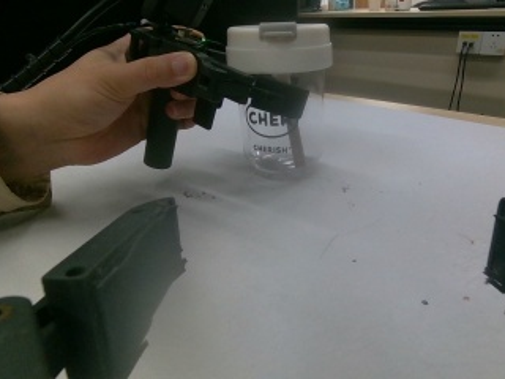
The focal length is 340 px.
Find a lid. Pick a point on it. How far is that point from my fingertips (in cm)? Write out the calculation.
Where the fingertips would meet: at (329, 209), depth ≈ 11.2 cm
Lid: at (272, 48), depth ≈ 24.4 cm
Ahead = object depth - fingertip depth = 24.4 - 11.2 = 13.2 cm
Right of the fingertips ≈ -3.0 cm
Down from the fingertips ≈ -10.7 cm
Total distance = √(ahead² + right² + down²) = √(13.2² + (-3.0)² + (-10.7)²) = 17.3 cm
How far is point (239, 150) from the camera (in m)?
0.365
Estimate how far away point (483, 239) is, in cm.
21.9
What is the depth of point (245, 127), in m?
0.290
